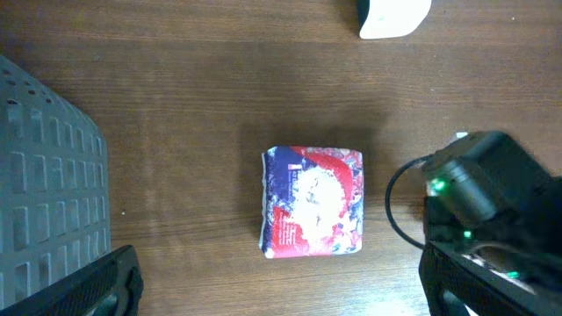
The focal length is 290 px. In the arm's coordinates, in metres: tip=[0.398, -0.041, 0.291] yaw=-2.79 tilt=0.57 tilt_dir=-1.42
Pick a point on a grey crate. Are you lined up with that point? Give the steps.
Grey crate: at (55, 238)
Where the gripper would land: (253, 205)
Offset right in the picture ≈ -0.163 m
Offset up in the picture ≈ -0.018 m
Picture right, in the arm's axes = (cos(yaw), sin(yaw)) = (cos(-2.79), sin(-2.79)) = (-0.939, -0.344)
Picture up, in the arm's axes = (-sin(yaw), cos(yaw)) = (0.344, -0.939)
Move = offset right × picture right + offset up × picture up = -0.163 × (-0.939, -0.344) + (-0.018) × (0.344, -0.939) = (0.147, 0.073) m
Goal = tip + move = (0.398, -0.041) + (0.147, 0.073) = (0.545, 0.032) m
Distance to move = √(0.147² + 0.073²) = 0.164 m
Lined up (within 0.02 m)? 0.164 ≥ 0.02, so no
